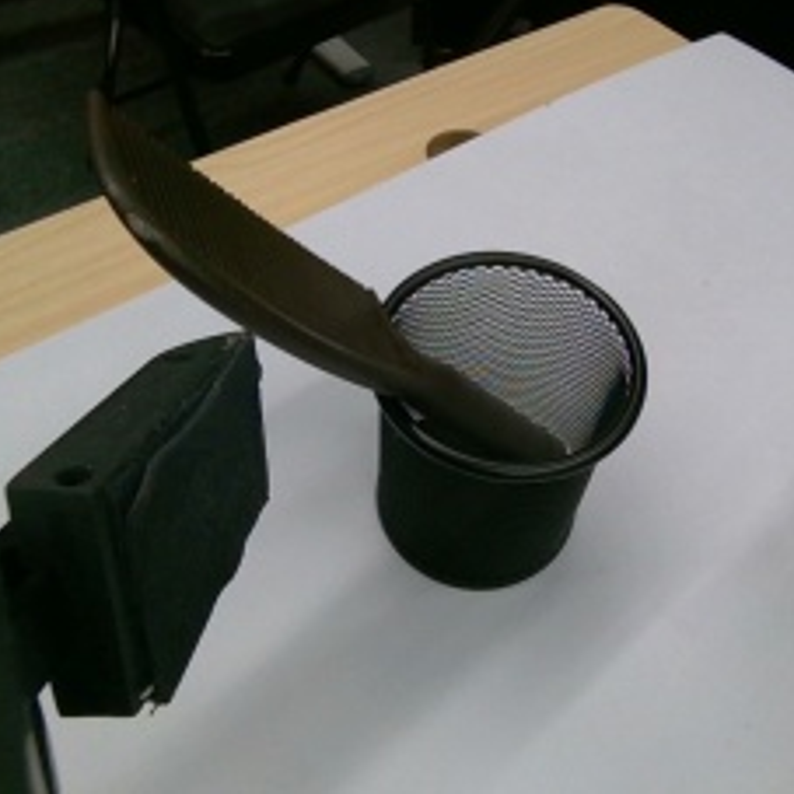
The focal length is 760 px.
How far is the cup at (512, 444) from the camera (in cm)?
28.9
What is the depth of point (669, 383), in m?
0.371
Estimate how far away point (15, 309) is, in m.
0.373
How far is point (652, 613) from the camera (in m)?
0.301
